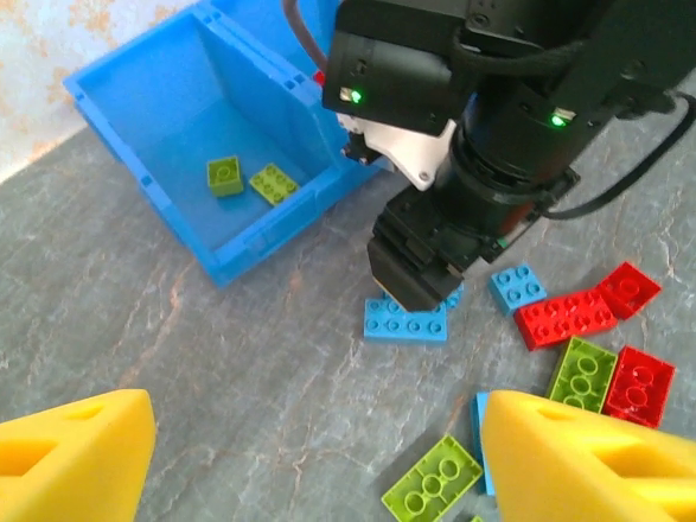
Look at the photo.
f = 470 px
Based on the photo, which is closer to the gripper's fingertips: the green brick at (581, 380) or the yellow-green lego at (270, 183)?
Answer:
The green brick
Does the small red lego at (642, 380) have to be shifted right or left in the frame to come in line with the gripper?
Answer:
Left
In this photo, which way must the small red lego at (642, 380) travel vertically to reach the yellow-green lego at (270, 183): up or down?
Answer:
Up
